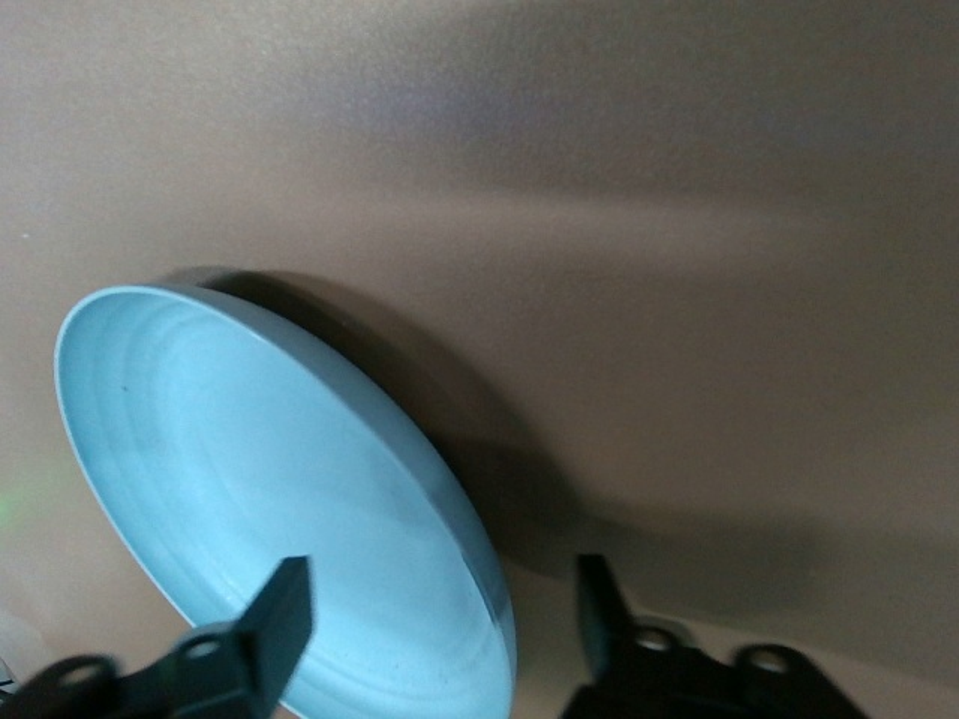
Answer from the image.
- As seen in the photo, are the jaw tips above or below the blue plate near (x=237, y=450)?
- Below.
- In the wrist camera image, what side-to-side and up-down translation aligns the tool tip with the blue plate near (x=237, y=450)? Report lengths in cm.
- Left 8.6 centimetres, up 1.7 centimetres.
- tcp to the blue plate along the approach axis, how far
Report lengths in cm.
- 6.8 centimetres.
